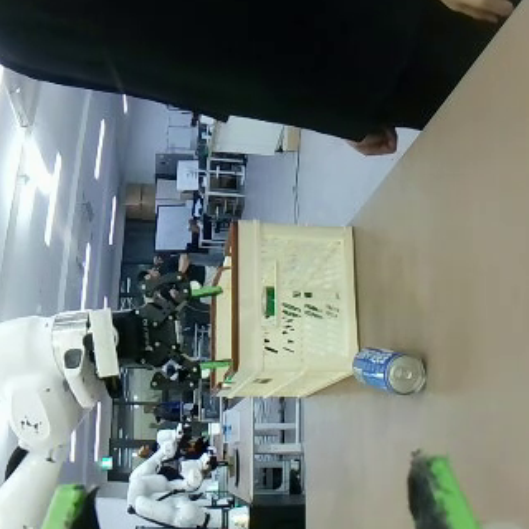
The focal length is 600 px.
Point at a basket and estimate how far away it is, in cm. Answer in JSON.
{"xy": [296, 285], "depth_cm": 85.9}
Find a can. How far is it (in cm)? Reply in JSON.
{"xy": [399, 372], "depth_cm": 65.4}
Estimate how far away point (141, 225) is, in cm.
475.2
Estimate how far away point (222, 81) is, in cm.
63.5
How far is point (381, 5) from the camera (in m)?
0.568
